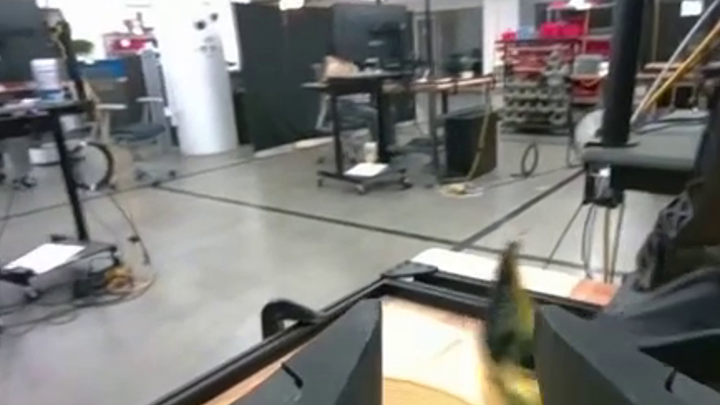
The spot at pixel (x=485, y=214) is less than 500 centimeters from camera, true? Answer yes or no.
Yes
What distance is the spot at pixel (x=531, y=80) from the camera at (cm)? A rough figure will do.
Around 547 centimeters
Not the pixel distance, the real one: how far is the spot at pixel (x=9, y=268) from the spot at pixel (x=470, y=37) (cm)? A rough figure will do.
Around 455 centimeters
